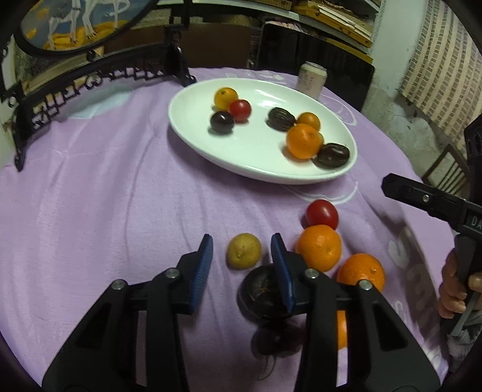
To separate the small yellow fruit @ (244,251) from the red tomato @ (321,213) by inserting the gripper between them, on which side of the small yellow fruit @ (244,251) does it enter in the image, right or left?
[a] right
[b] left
a
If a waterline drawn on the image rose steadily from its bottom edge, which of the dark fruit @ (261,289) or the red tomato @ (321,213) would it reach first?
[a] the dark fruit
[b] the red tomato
a
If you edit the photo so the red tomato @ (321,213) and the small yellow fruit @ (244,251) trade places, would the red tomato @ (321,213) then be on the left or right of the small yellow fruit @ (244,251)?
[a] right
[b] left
b
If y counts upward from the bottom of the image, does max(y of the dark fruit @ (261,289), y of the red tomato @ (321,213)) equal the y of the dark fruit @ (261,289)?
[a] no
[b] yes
a
